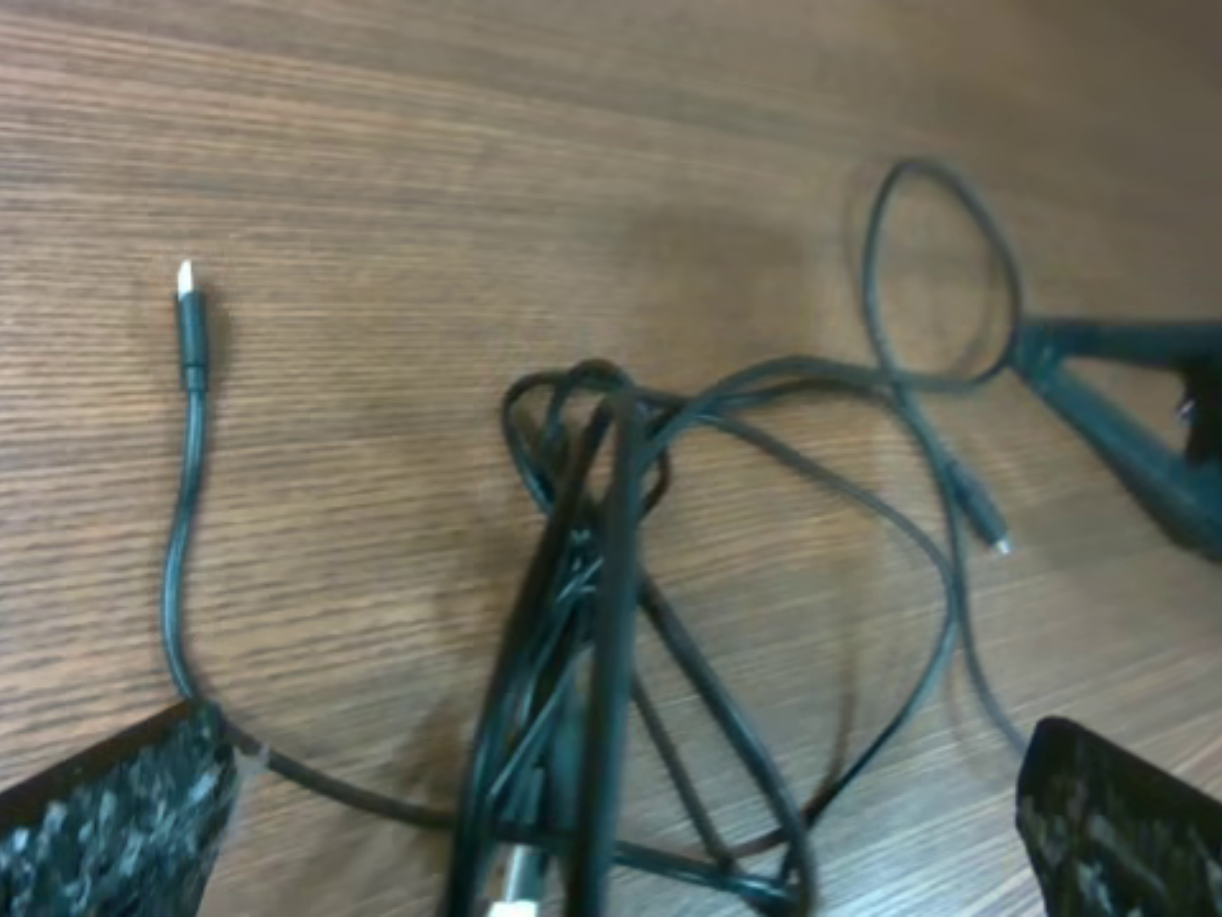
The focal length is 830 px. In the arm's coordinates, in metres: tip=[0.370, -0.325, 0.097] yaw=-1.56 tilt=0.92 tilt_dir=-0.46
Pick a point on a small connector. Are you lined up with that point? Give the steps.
Small connector: pixel (192, 306)
Where the gripper would land if lowered straight down: (385, 743)
Offset right in the image ≈ -0.053 m
Offset up in the image ≈ 0.089 m
Image right, in the arm's axes = (cos(yaw), sin(yaw)) = (cos(-1.56), sin(-1.56)) = (0.011, -1.000)
Image up, in the arm's axes = (-sin(yaw), cos(yaw)) = (1.000, 0.011)
Move = offset right × image right + offset up × image up = -0.053 × (0.011, -1.000) + 0.089 × (1.000, 0.011) = (0.088, 0.054) m
Target = tip + move = (0.370, -0.325) + (0.088, 0.054) = (0.458, -0.271) m
Length of the move = √(0.088² + 0.054²) = 0.103 m
Lined up (within 0.02 m)? 0.103 ≥ 0.02, so no
